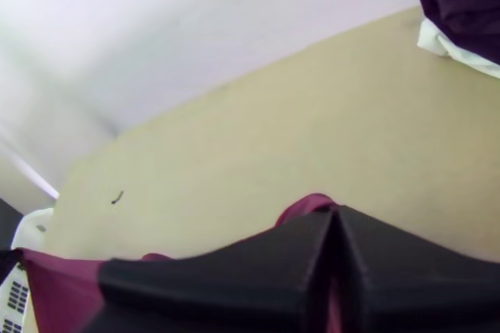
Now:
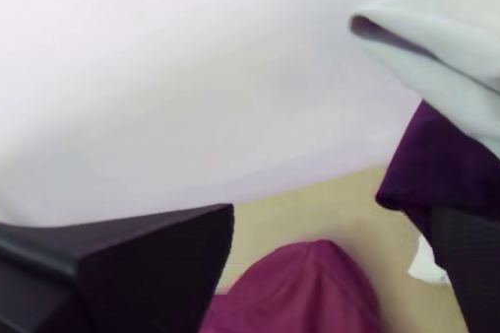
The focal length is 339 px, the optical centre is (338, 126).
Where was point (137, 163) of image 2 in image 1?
[226, 40]
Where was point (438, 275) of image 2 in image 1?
[433, 37]
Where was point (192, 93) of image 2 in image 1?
out of view
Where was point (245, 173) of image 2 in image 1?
[311, 43]
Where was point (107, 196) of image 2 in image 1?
[196, 76]
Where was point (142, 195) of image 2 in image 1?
[226, 71]
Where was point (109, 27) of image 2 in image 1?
out of view
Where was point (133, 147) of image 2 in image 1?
[224, 25]
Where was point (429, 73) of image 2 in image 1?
out of view
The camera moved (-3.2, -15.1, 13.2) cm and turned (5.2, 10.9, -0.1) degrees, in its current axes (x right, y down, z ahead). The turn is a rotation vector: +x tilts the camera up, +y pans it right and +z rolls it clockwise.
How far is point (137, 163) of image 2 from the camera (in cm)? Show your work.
In image 1: (226, 40)
Lens distortion: too large to triangulate
Depth by eye ~ 39.0 cm
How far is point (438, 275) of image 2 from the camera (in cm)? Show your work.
In image 1: (433, 37)
Lens distortion: too large to triangulate
Depth by eye ~ 19.3 cm
